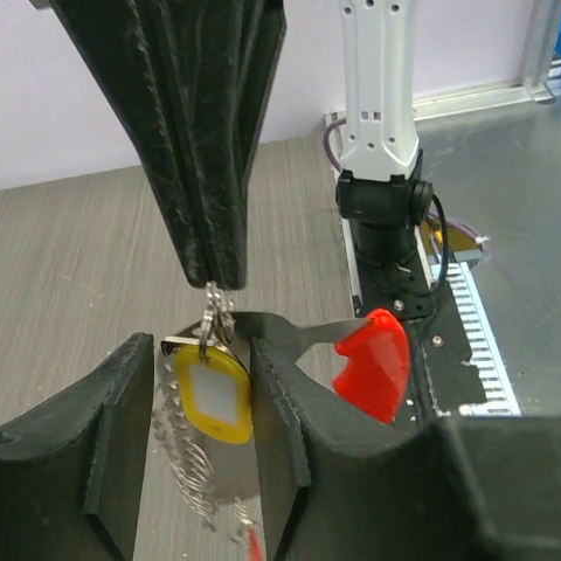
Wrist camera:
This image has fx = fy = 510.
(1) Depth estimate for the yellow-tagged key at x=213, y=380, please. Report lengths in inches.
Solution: 5.4
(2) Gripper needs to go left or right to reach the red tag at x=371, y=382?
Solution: right
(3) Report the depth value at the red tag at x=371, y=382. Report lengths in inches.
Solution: 6.8
